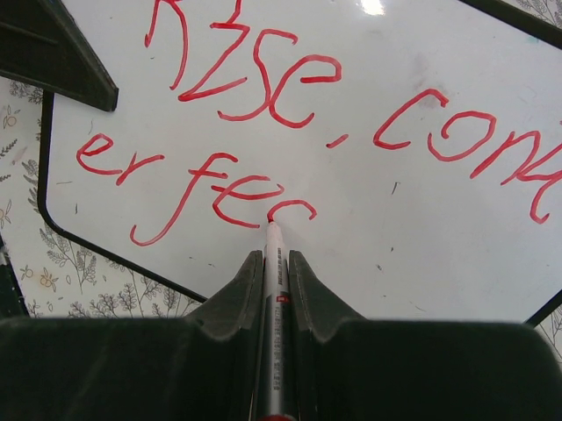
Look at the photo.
Question: I'd like the distance from the camera to the point at (335, 140). Give it in centimetres.
Answer: Its depth is about 15.6 cm.

Question: Check whether the distance from the camera to the point at (167, 274) is below 40 cm. (yes/no)
Answer: Yes

Question: How far back from the lens is the point at (416, 121), in centimetres?
Answer: Approximately 14.6 cm.

Question: What's the camera depth reading for the point at (157, 17), in centimetres?
Answer: Somewhere near 15.4 cm.

